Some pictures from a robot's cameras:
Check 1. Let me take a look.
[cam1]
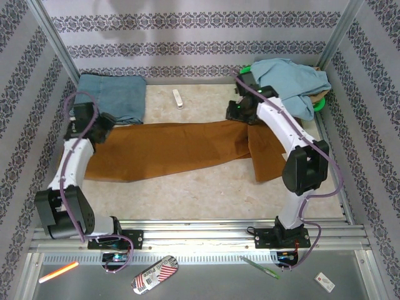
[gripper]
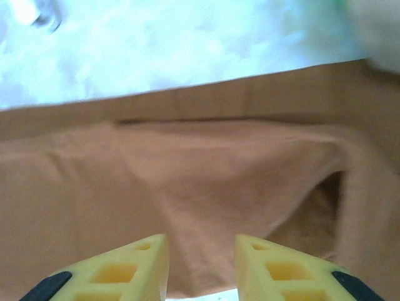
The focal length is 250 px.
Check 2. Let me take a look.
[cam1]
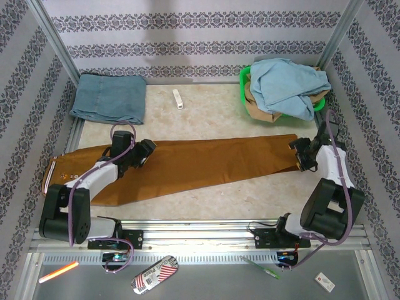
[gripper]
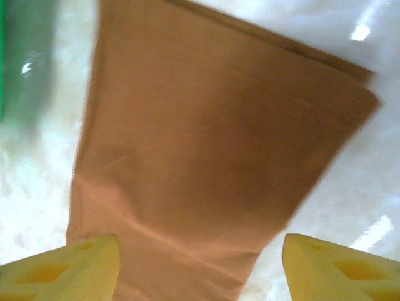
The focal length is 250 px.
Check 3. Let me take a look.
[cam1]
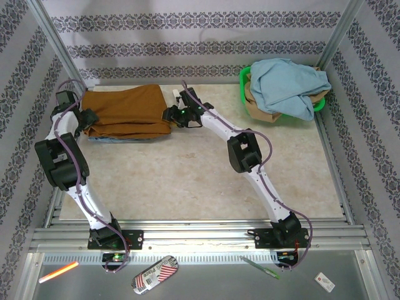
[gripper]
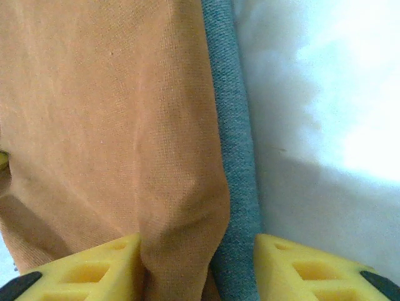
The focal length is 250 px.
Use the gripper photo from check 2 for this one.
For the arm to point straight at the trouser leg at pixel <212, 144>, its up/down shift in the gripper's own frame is 0.2cm up.
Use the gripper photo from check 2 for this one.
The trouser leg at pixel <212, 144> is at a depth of 17.4cm.
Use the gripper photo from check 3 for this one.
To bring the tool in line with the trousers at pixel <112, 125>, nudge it left.
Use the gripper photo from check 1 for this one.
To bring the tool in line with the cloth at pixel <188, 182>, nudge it left.
